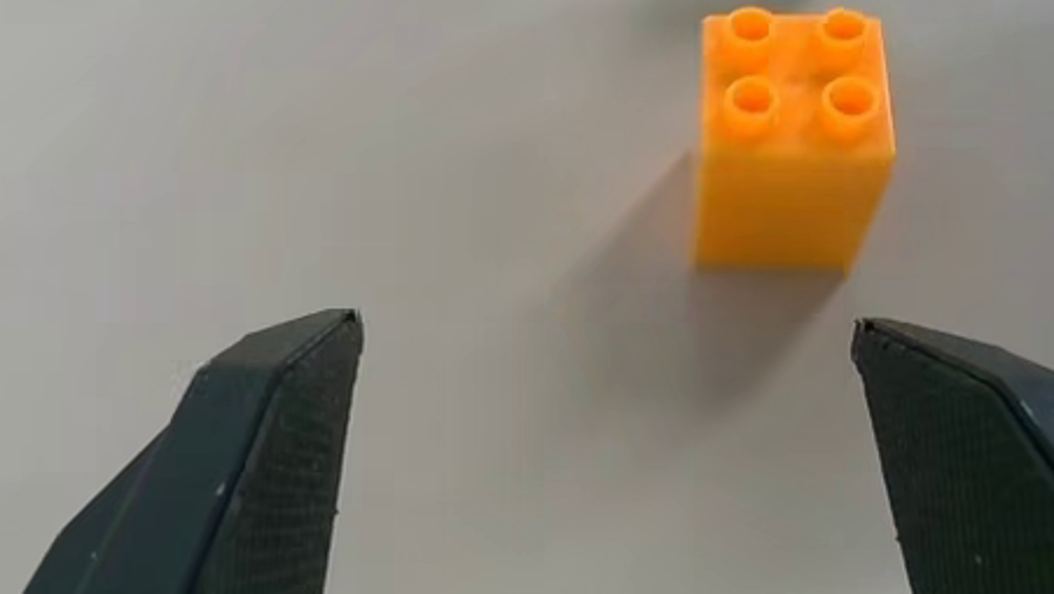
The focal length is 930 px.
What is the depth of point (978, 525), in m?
0.076
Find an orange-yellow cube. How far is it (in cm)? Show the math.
Location: (795, 108)
Opposite edges: (792, 266), (801, 18)
Apparent size = √((801 - 792)² + (266 - 18)²) = 248 px
Real size ≈ 4.7 cm
Distance = focal length × real size / apparent size = 930 × 4.7 / 248 = 17.6 cm
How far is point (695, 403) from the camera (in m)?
0.173
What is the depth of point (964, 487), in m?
0.079
